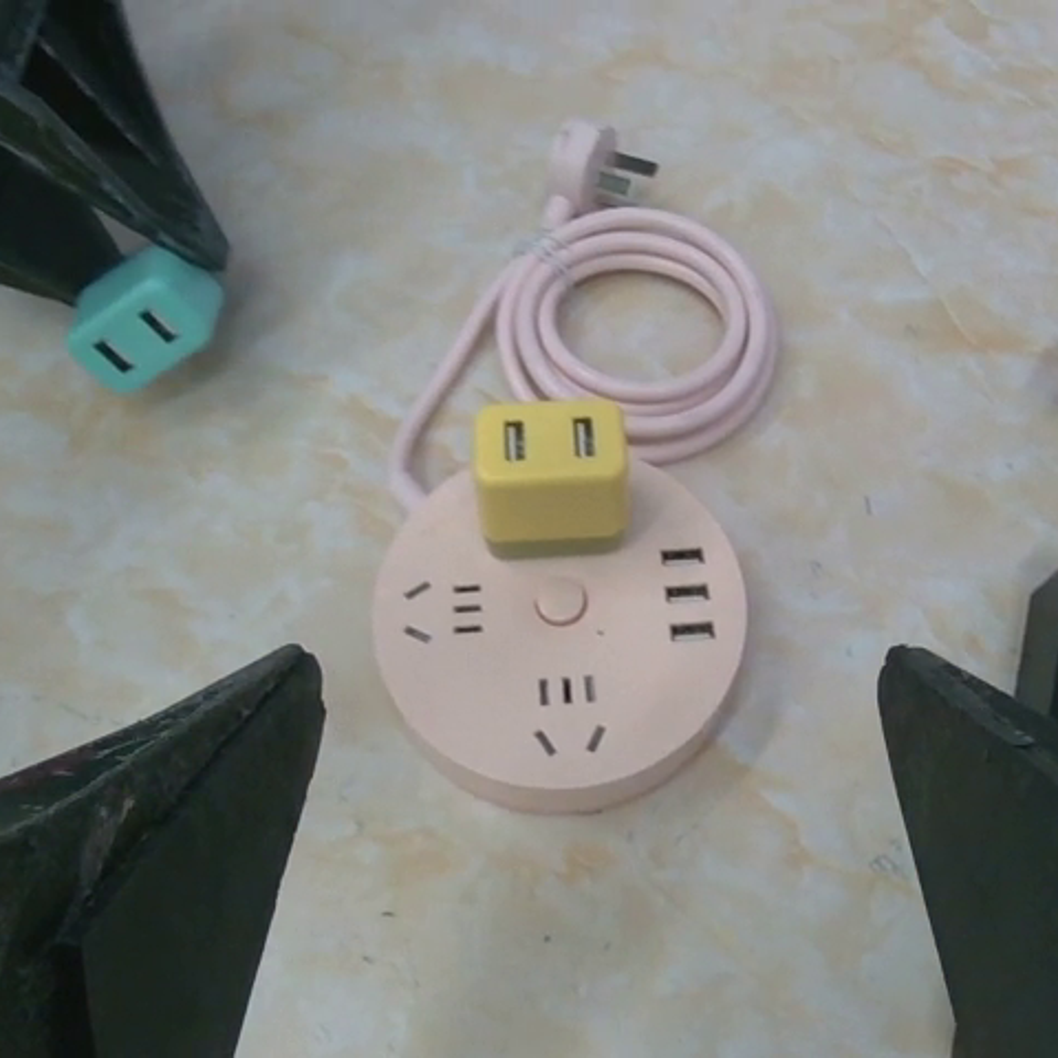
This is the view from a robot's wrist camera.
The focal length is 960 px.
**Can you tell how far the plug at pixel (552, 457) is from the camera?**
Around 24.5 centimeters

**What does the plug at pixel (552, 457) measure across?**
Around 3.9 centimeters

